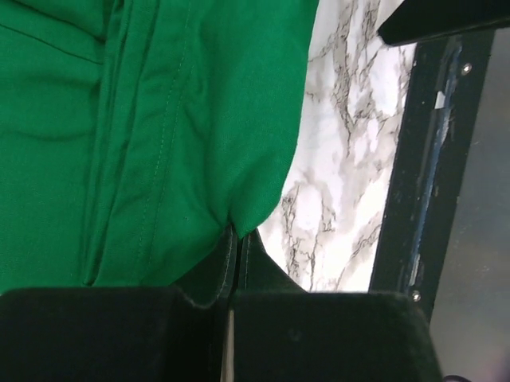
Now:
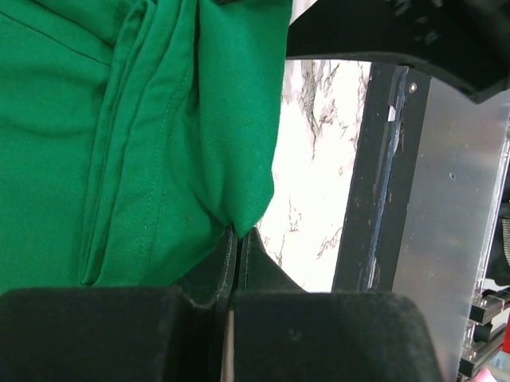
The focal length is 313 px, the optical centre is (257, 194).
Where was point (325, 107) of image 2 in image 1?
[361, 101]
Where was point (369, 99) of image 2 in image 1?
[412, 87]
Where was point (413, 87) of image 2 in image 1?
[467, 69]
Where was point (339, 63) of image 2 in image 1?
[376, 52]
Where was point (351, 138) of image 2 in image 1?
[391, 131]
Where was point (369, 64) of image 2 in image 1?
[413, 47]
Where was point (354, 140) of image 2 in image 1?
[394, 133]
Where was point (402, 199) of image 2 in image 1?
[452, 191]
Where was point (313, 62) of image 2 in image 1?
[347, 54]
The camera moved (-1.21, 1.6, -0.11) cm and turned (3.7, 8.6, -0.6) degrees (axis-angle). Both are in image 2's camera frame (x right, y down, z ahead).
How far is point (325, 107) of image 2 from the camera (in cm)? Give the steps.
Match in image 1: (361, 101)
Lens distortion: small
Corrected for the turn = (361, 101) rotated by (-3.7, -8.6, 0.6) degrees = (310, 126)
Disparity in y = 126 - 107 = 19 px
Pixels from centre = 126 - 194 = -68 px
Depth = (focal length × move down - pixels from centre × move ahead) / disparity = (313 × 1.6 - (-68) × (-0.11)) / 19 = (500.8 - 7.48) / 19 = 493.32 / 19 = 26.0 cm
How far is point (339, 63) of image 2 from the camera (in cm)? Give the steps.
Match in image 1: (376, 52)
Lens distortion: small
Corrected for the turn = (376, 52) rotated by (-3.7, -8.6, 0.6) degrees = (324, 82)
Disparity in y = 82 - 63 = 19 px
Pixels from centre = 82 - 194 = -112 px
Depth = (focal length × move down - pixels from centre × move ahead) / disparity = (313 × 1.6 - (-112) × (-0.11)) / 19 = (500.8 - 12.32) / 19 = 488.48 / 19 = 25.7 cm
